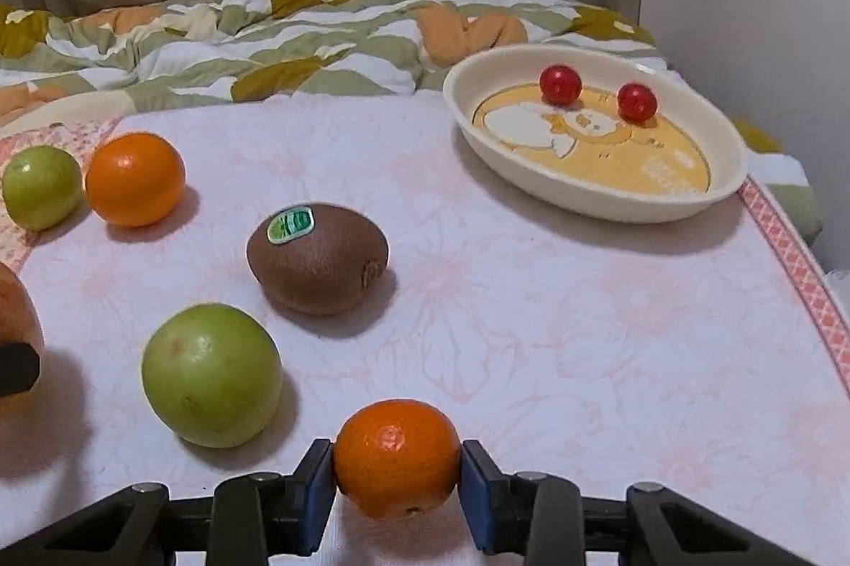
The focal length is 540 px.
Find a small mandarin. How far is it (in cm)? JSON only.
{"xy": [397, 455], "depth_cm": 12.7}
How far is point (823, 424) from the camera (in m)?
0.191
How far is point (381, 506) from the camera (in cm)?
12.9
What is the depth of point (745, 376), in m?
0.211
